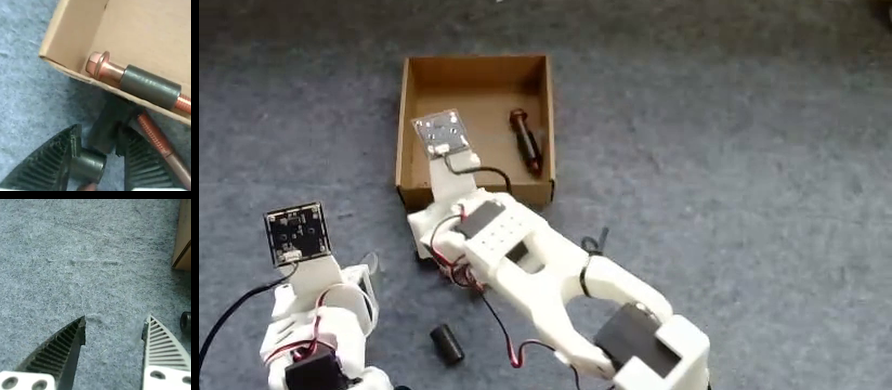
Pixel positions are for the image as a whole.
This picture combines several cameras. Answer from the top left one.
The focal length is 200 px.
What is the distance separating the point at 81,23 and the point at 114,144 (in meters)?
0.078

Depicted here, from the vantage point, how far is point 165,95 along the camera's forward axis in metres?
0.116

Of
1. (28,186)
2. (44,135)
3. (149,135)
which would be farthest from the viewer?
(44,135)

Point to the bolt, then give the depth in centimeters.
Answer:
[99, 65], 12.5 centimeters

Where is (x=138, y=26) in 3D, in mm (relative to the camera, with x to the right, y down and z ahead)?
(29, -47, 139)

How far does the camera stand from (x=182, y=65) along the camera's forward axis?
0.131 meters

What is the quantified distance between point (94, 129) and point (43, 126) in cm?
4.0

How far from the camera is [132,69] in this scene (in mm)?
123

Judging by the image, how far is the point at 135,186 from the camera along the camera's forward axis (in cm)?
7.9

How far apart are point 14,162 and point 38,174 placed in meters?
0.078

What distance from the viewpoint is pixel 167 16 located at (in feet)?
0.444

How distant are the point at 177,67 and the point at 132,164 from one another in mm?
73

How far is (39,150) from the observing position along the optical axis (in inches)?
3.93

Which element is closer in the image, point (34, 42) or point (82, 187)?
point (82, 187)

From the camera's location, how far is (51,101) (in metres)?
0.150

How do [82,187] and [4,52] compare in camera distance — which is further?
[4,52]

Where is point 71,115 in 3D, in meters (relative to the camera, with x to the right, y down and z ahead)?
(-0.017, 0.014, 0.146)

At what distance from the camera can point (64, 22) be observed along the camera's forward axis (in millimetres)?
102
